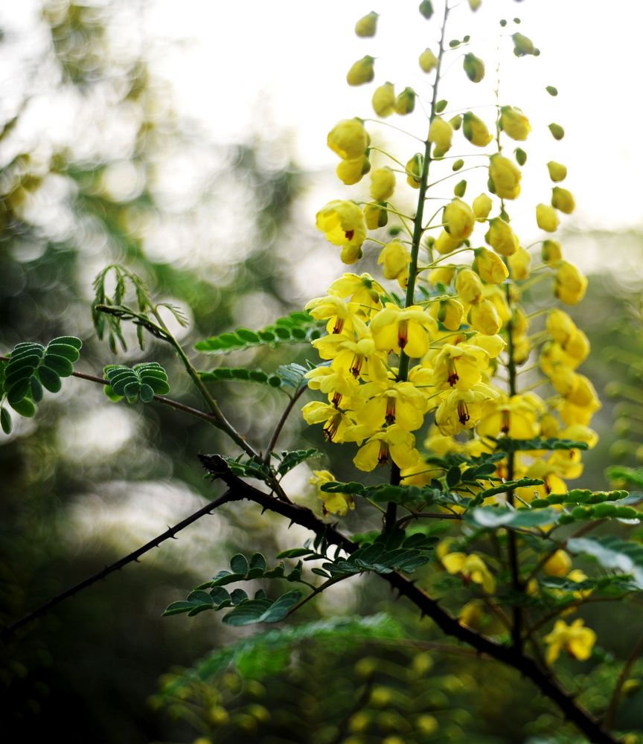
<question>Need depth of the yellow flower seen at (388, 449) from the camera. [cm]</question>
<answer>39.4</answer>
